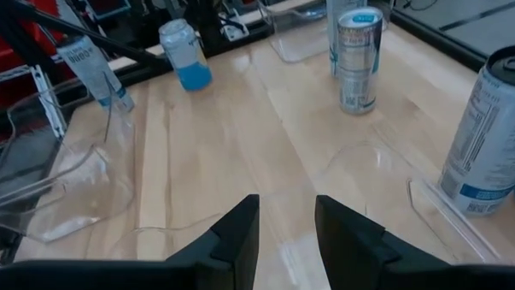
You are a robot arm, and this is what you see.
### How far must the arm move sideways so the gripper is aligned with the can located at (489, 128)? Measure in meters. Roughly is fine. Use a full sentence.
The sideways correction needed to align the end effector with the can located at (489, 128) is 0.16 meters right.

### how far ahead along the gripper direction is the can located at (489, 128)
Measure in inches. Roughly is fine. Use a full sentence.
To be level with the can located at (489, 128), the gripper must still advance 4 inches.

